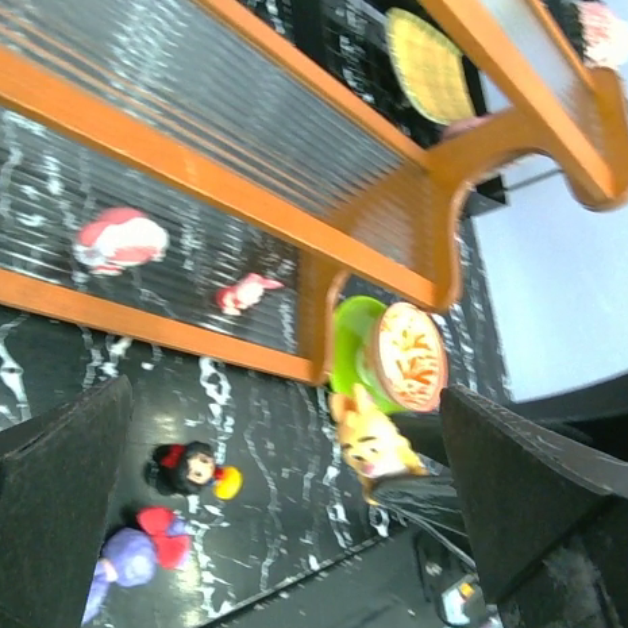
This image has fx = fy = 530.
Is the tool tip left of the green plate located at <346, 347>? Write 1 for yes and 0 for no.
Answer: 1
Camera view: the black-headed figurine located at <191, 470> left or right of the gripper?
Answer: left
Robot, how far forward along the gripper's axis is the purple figurine located at <131, 557> from your fingertips in millimeters?
Answer: 18 millimeters
How far is the purple figurine located at <131, 557> displaced sideways from the gripper fingers in millimeters?
Answer: left by 102 millimeters
How far is the black-headed figurine located at <191, 470> in front of your fingers, counting only the gripper's forward direction in millimeters?
Answer: 81 millimeters
